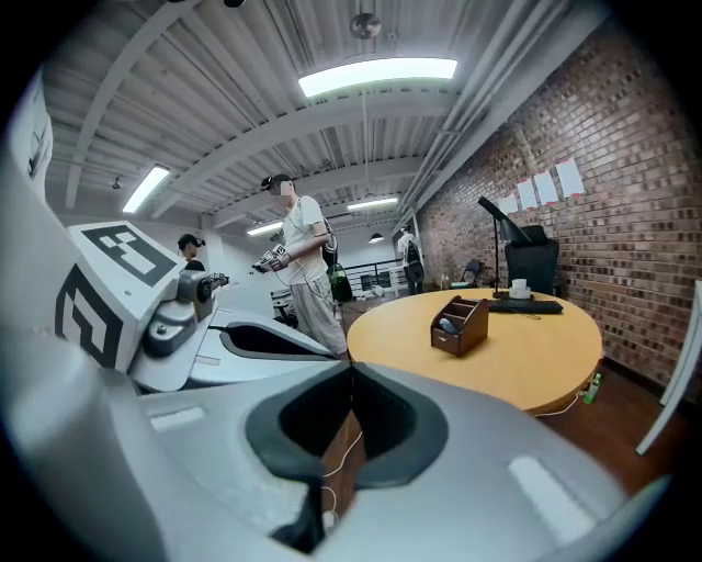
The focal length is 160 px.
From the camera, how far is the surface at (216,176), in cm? Maybe 211.8 cm.
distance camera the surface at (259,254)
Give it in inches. 189.3 in from the camera.
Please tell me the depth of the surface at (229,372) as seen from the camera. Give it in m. About 0.073 m.
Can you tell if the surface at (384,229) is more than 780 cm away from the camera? No.
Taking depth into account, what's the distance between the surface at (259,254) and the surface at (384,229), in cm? Around 399.4 cm.
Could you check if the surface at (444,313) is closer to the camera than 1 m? Yes.
